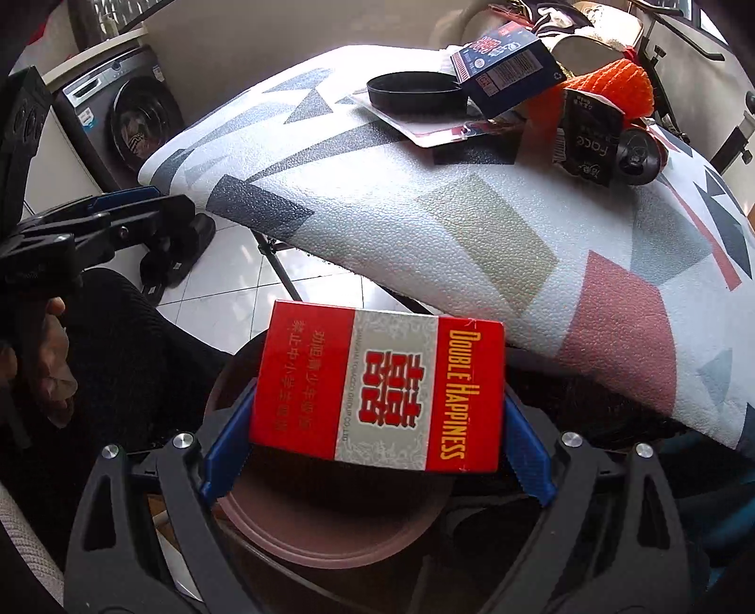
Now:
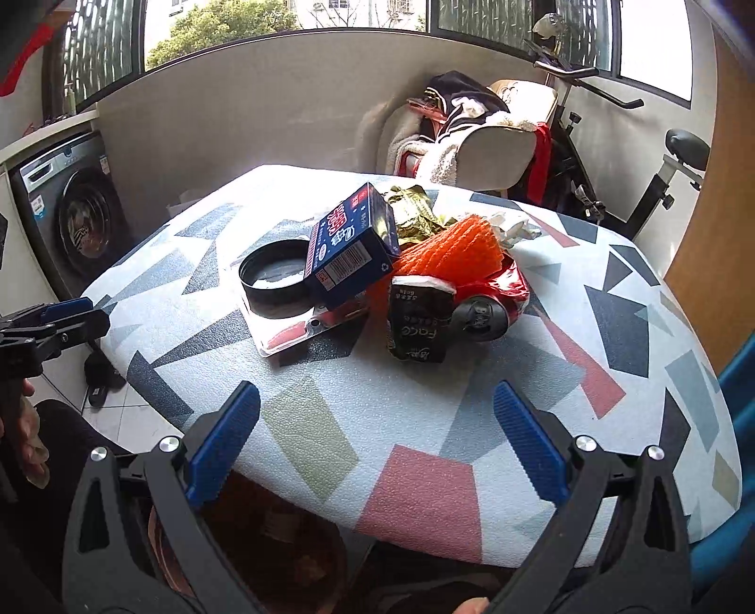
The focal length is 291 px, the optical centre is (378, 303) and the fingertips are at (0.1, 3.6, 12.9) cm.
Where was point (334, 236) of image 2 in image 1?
[491, 52]
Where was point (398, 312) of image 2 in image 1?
[575, 120]
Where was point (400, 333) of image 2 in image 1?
[575, 142]
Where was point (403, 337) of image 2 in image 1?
[578, 148]
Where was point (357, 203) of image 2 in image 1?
[510, 31]
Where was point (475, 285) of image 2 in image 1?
[637, 118]
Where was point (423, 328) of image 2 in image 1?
[596, 142]
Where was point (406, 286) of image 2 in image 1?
[582, 94]
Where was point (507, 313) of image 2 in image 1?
[658, 160]
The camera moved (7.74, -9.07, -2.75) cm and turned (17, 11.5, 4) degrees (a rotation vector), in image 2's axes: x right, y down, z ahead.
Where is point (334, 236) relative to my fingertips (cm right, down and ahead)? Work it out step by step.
In image 1: (491, 52)
Lens distortion: too large to triangulate
Depth ≈ 24.4 cm
Right of the camera = (x - centre x) * depth / focal length = (334 - 378) * 24.4 / 291 = -3.7 cm
Down from the camera = (y - centre y) * depth / focal length = (236 - 303) * 24.4 / 291 = -5.6 cm
From the fingertips = (right, down, depth) - fingertips = (-3.7, -5.6, 24.4) - (0.1, 3.6, 12.9) = (-3.8, -9.2, 11.5) cm
Is that point where the fingertips would close? no
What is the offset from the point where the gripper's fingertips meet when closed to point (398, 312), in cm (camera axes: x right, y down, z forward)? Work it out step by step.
In image 1: (575, 120)
Lens distortion: too large to triangulate
Depth ≈ 21.4 cm
Right of the camera = (x - centre x) * depth / focal length = (398 - 378) * 21.4 / 291 = 1.5 cm
Down from the camera = (y - centre y) * depth / focal length = (312 - 303) * 21.4 / 291 = 0.7 cm
From the fingertips = (right, down, depth) - fingertips = (1.5, 0.7, 21.4) - (0.1, 3.6, 12.9) = (1.4, -2.9, 8.5) cm
Is that point where the fingertips would close? no
